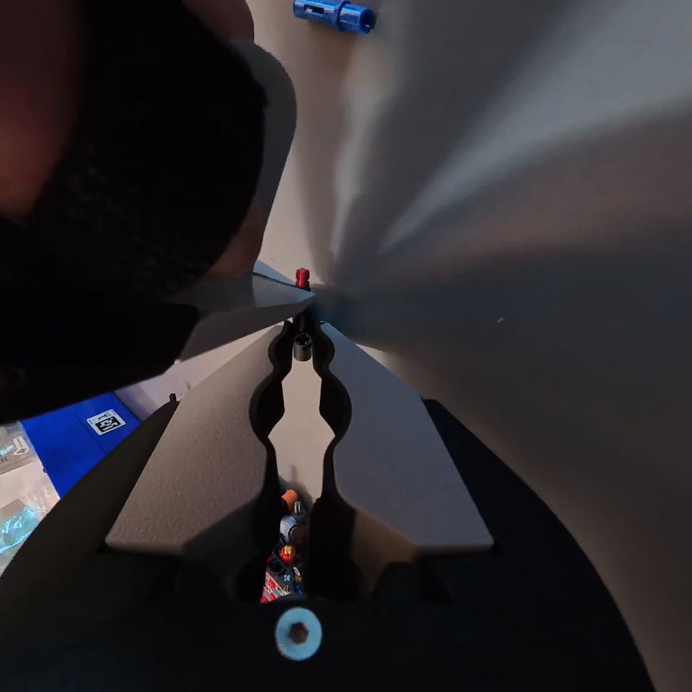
> How far does the camera sit from the spot at (536, 20)?
Approx. 81 millimetres
> How far does the camera sit from the spot at (256, 376)?
Approx. 100 millimetres
> How far does the camera sit from the spot at (174, 481)?
Approx. 69 millimetres
> How far does the camera sit from the spot at (369, 509)?
Approx. 68 millimetres
